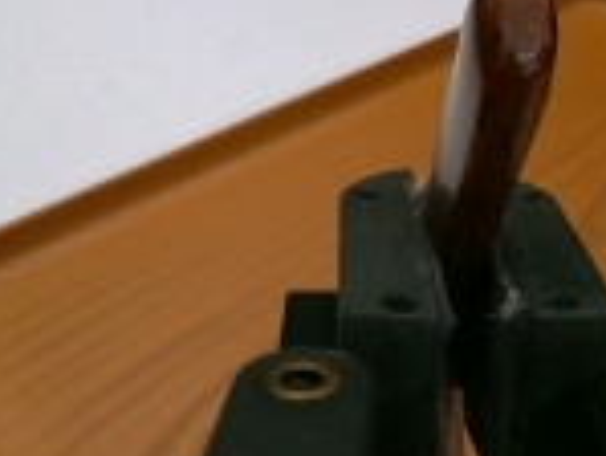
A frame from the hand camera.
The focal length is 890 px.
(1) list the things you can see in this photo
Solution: dark gripper, shiny brown object, wood-grain surface, white area
(2) Point (579, 311) — depth (cm)? No need to be exact.
Solution: 8 cm
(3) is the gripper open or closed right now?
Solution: closed on something
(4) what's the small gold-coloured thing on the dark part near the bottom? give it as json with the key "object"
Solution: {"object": "metal ring around a hole"}
(5) which one closer to camera, the point at (498, 83) or point (103, 99)?
Solution: the point at (498, 83)
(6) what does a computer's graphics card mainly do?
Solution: renders images for the display
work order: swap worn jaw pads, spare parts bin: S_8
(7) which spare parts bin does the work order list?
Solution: the work order lists spare parts bin S_8.
(8) whats closer to the camera point (518, 258) or point (2, 376)
Solution: point (518, 258)
